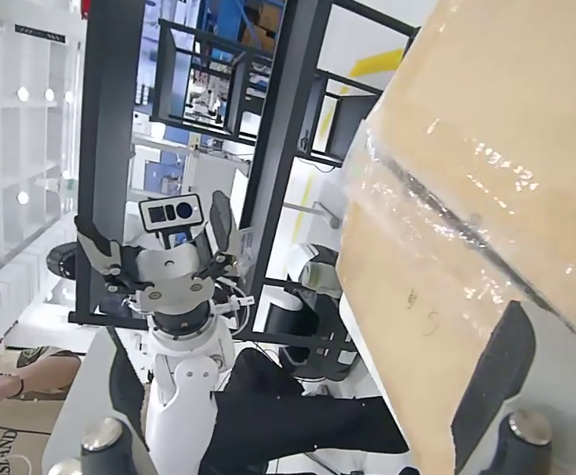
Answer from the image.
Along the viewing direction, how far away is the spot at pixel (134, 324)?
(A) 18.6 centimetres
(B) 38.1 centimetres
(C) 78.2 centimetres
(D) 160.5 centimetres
(C) 78.2 centimetres
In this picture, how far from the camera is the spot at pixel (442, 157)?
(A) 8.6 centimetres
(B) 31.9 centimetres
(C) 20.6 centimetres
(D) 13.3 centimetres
(C) 20.6 centimetres
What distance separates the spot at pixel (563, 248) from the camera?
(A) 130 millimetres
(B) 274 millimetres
(A) 130 millimetres
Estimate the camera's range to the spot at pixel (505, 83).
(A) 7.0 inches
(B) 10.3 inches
(A) 7.0 inches
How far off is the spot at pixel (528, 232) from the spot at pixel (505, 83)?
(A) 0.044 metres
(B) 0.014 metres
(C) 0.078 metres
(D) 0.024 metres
(C) 0.078 metres
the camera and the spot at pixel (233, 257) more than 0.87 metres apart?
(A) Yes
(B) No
(B) No
